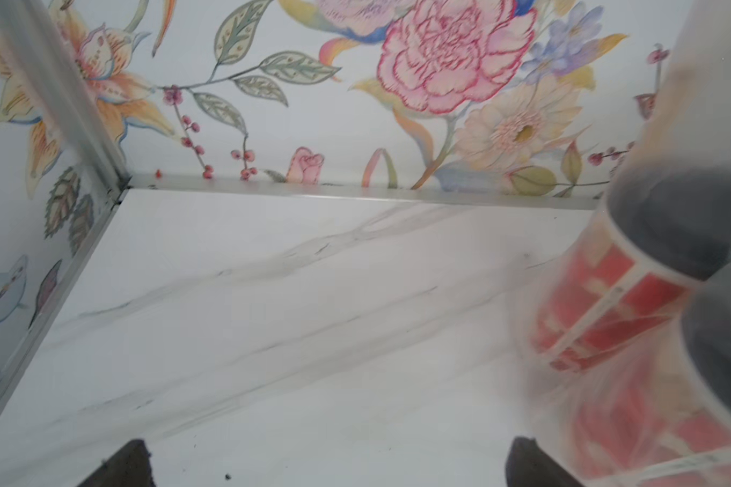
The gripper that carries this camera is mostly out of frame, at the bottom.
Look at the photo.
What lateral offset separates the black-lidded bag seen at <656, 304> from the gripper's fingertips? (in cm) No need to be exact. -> 20 to the right
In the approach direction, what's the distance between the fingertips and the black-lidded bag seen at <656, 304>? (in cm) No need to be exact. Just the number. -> 12
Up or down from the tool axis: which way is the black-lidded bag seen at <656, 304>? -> down
